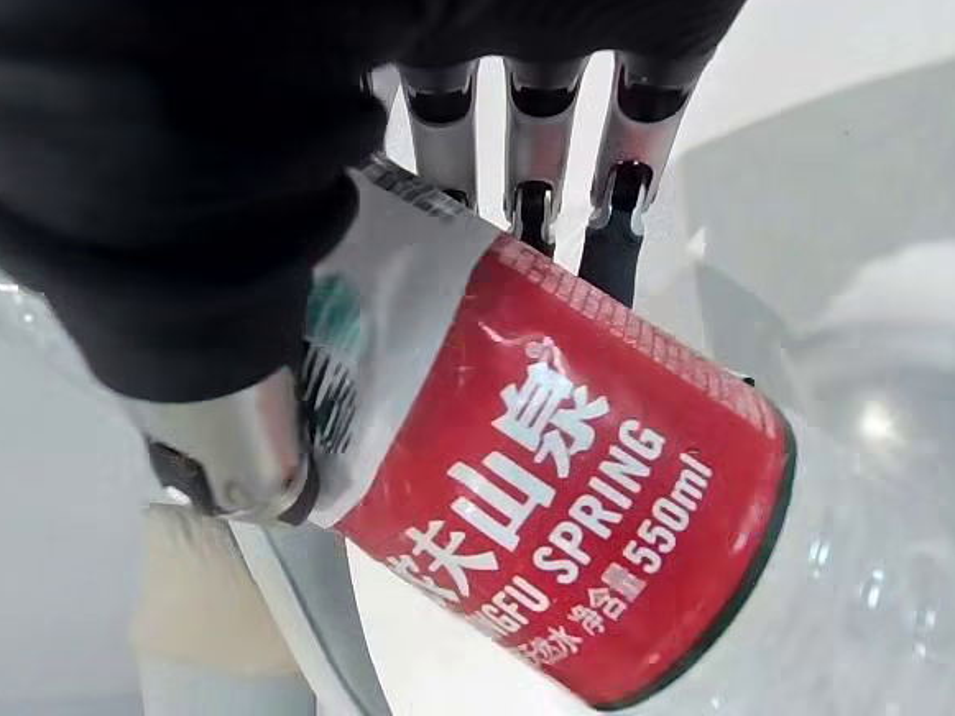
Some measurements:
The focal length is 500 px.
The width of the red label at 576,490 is 5.3 cm.
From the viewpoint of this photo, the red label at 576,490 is 7.0 cm away.
